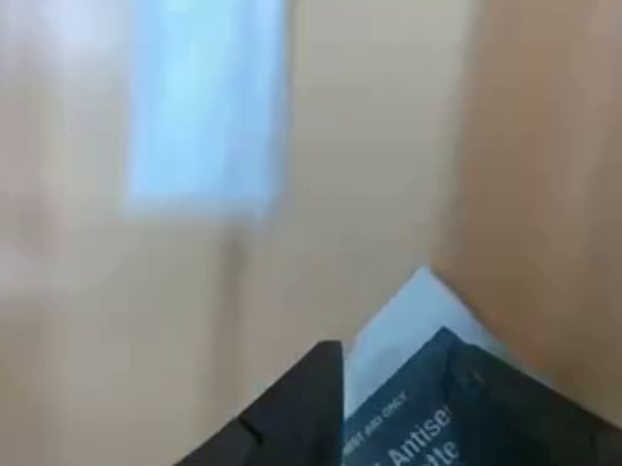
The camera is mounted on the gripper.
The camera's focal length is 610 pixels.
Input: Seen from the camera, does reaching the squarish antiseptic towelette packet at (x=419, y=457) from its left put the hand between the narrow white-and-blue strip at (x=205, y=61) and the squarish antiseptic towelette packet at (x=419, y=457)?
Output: yes
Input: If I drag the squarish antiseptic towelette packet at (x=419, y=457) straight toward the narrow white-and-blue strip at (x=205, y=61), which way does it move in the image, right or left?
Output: left
